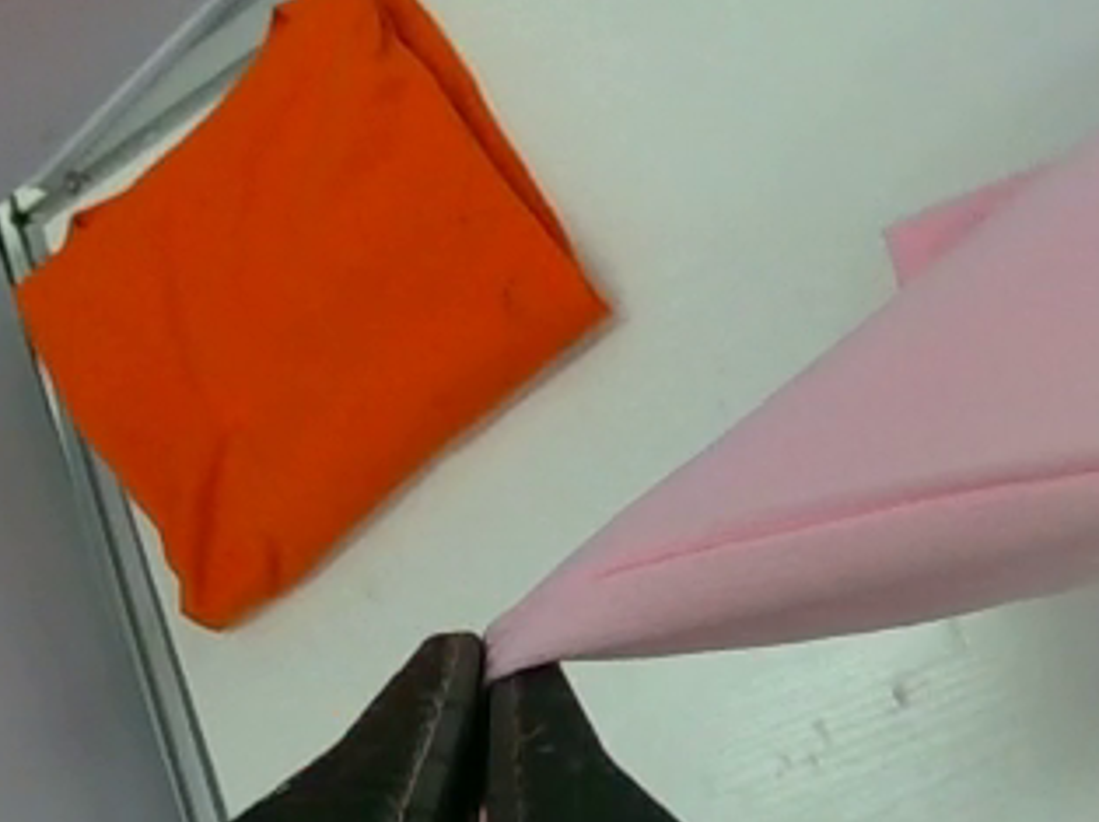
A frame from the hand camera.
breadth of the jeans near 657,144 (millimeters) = Can't see any jeans.
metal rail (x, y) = 120,592
